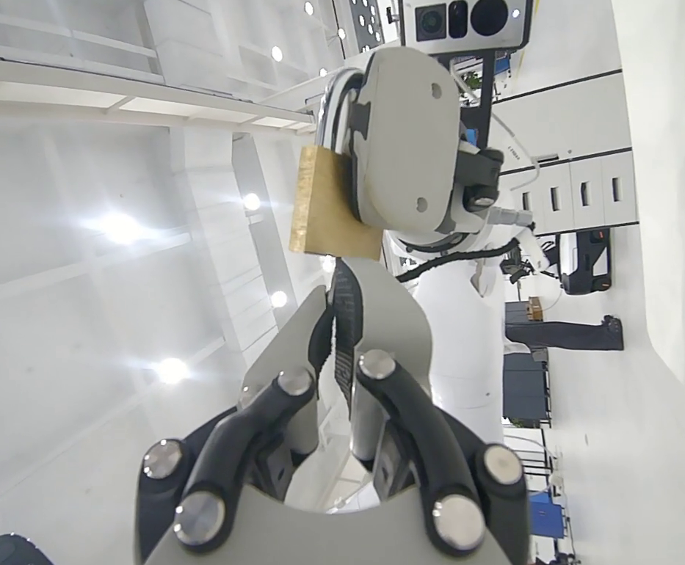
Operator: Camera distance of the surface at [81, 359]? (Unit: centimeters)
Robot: 296.2 cm
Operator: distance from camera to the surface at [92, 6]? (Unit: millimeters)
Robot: 3050 mm
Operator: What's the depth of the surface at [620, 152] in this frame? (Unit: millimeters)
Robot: 1574 mm
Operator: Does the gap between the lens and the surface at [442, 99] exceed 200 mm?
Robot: no
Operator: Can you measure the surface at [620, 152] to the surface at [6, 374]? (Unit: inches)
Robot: 164.6 in
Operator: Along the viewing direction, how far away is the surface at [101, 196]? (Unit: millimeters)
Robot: 3164 mm
